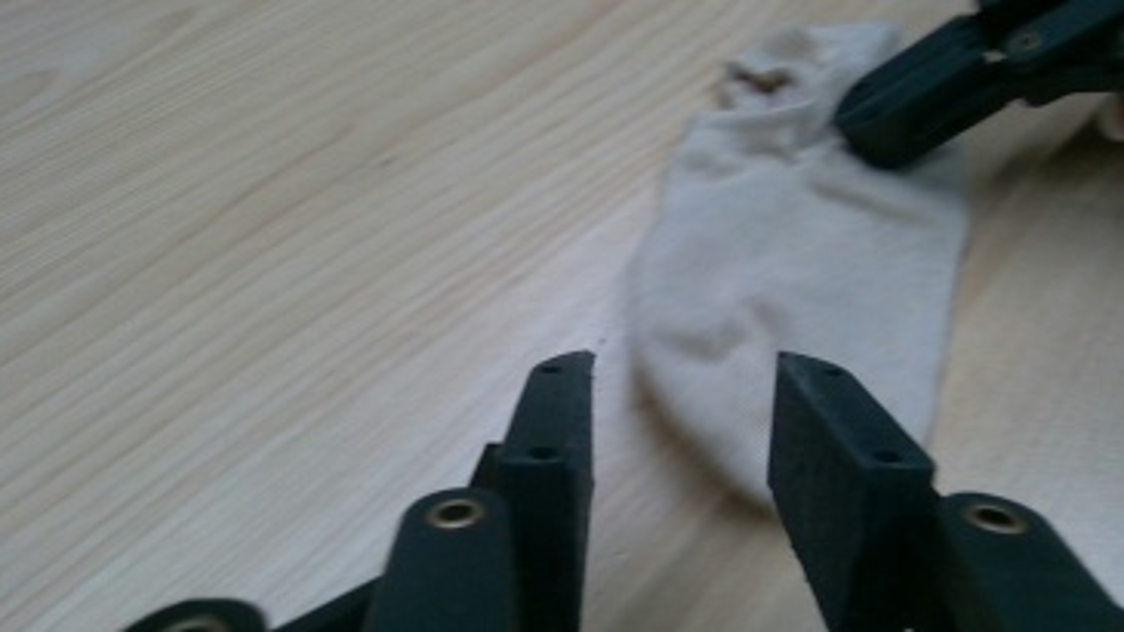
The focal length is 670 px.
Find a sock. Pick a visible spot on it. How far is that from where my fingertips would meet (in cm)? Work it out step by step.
Where the fingertips would meet: pixel (676, 414), depth ≈ 11.4 cm
Sock: pixel (799, 263), depth ≈ 17.5 cm
Forward = object depth − fingertip depth = 17.5 − 11.4 = 6.1 cm
Right of the fingertips ≈ 3.7 cm
Down from the fingertips ≈ -3.5 cm
Distance = √(forward² + right² + down²) = √(6.1² + 3.7² + (-3.5)²) = 7.9 cm
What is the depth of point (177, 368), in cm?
15.8
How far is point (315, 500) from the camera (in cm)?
14.2
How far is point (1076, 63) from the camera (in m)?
0.16
